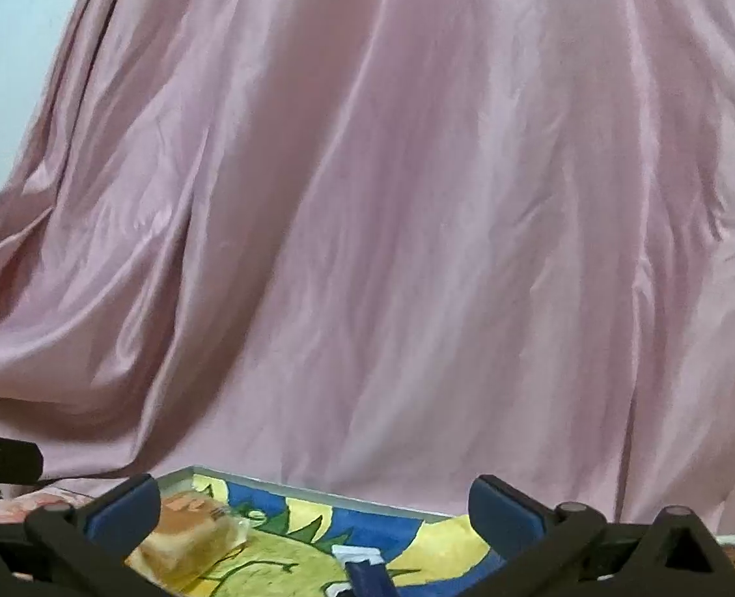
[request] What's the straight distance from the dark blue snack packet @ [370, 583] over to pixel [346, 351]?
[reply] 28.2 cm.
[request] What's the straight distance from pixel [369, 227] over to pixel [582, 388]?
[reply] 31.7 cm.
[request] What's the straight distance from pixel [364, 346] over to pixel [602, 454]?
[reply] 33.6 cm.
